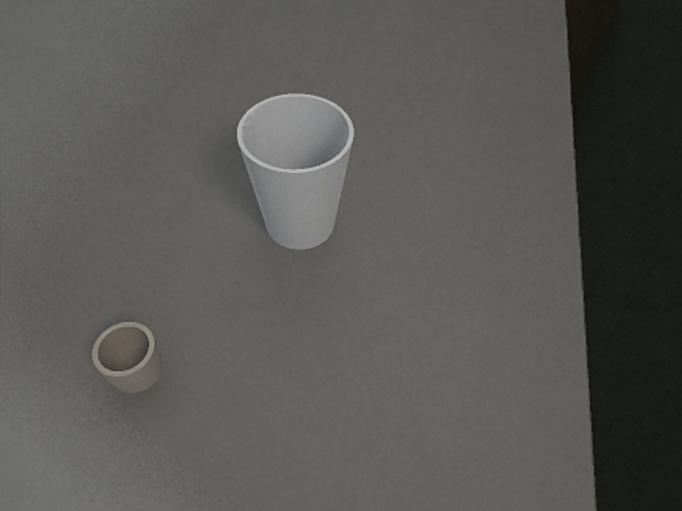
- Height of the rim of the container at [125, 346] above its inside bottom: 1.1 inches
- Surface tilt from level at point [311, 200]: 83 deg
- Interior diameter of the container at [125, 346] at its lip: 1.2 inches
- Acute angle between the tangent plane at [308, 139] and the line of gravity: 7 deg
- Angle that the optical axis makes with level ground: 54 deg
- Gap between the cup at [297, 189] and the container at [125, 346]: 4.6 inches
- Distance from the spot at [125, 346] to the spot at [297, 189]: 6.2 inches
